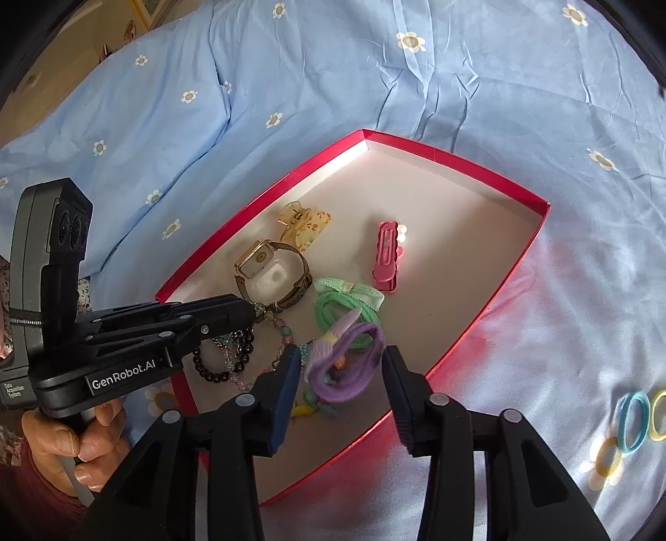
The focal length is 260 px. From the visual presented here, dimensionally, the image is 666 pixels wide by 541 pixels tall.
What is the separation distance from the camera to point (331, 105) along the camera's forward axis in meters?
0.378

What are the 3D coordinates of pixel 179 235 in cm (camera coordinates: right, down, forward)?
(-24.7, -7.8, 33.8)

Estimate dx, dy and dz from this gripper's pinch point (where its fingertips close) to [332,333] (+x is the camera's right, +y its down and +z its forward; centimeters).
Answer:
(-0.4, -1.1, 0.7)

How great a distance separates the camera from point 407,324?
14.9 cm

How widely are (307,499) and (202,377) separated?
12.1 centimetres

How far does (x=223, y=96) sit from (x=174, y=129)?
16.7 centimetres

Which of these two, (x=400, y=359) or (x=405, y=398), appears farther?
(x=400, y=359)

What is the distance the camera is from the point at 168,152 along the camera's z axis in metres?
0.486

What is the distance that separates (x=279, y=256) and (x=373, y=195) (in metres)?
0.099

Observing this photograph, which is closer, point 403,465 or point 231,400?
point 231,400

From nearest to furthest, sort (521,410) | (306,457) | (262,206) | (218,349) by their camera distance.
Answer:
(521,410) < (306,457) < (218,349) < (262,206)

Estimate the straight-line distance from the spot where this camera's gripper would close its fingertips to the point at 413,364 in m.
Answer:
0.042

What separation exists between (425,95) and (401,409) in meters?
0.413

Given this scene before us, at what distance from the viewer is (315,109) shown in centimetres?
39.9

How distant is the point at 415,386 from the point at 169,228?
0.453 metres

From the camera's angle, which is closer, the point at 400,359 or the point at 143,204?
the point at 400,359

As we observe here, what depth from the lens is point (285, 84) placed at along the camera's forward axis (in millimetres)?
420

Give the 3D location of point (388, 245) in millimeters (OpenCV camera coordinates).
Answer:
(35, -28, 175)

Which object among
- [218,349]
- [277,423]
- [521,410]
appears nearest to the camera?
[277,423]

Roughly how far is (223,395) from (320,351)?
90 mm

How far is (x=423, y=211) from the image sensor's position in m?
0.193

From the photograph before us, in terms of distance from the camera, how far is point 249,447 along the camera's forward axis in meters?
0.061

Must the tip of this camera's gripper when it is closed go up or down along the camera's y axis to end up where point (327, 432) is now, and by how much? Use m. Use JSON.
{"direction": "down", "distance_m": 0.046}

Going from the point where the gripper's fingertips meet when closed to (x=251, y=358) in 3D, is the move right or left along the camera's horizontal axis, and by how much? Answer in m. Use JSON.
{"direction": "left", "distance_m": 0.063}

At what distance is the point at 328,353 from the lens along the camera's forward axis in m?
0.129

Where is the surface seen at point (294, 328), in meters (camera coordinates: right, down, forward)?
(-0.030, 0.030, 0.171)

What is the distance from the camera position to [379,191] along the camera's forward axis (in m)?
0.221
